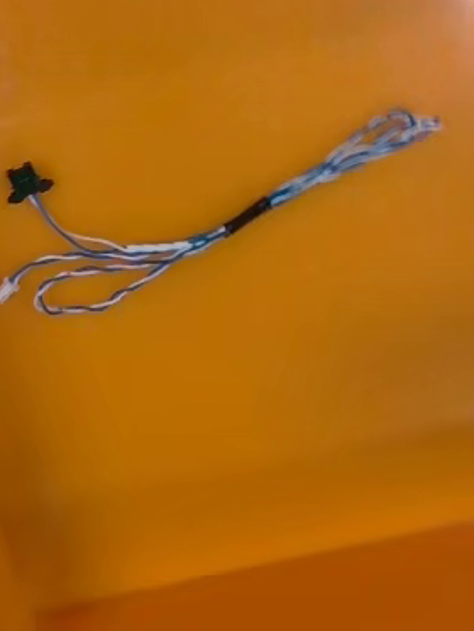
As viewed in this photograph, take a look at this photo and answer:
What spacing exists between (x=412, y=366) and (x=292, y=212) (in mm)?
77

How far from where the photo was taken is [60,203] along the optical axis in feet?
0.736

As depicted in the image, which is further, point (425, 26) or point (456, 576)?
point (456, 576)

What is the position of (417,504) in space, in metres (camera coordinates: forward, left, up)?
(0.277, -0.075, -0.079)

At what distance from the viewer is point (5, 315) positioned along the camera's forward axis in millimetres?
233

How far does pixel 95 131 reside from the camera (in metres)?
0.219

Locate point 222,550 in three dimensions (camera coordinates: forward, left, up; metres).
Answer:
(0.272, 0.006, -0.098)

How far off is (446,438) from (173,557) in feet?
0.398

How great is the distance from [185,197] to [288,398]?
0.085 m

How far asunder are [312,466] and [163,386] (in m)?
0.069

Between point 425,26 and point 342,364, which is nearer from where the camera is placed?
point 425,26

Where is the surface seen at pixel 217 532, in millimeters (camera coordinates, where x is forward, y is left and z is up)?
(269, 8, -89)

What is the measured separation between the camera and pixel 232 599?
26.4 cm

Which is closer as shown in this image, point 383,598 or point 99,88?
point 99,88

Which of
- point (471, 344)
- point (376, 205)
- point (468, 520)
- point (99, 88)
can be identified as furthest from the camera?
point (468, 520)

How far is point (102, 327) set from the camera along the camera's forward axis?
0.239 m

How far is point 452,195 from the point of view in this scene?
240 mm

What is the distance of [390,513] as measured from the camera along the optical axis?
0.276 metres

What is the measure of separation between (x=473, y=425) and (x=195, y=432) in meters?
0.111

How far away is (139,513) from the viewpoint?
0.263 m

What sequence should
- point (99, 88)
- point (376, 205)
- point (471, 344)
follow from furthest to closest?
point (471, 344)
point (376, 205)
point (99, 88)

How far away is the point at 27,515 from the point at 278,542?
103 millimetres

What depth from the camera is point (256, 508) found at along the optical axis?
0.879ft
